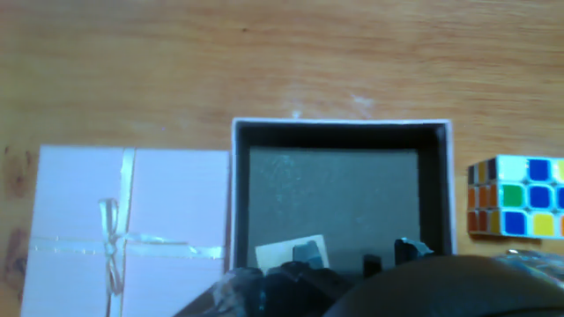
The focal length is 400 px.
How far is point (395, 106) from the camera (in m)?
0.342
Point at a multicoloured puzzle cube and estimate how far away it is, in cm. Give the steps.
Location: (515, 183)
Opposite edges: (515, 236), (516, 155)
Apparent size = sqrt((516 - 515)^2 + (236 - 155)^2) = 81 px
True size ≈ 5.5 cm
Distance = focal length * true size / apparent size = 400 * 5.5 / 81 = 27.2 cm
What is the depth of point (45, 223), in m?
0.305
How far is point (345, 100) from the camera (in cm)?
34.5
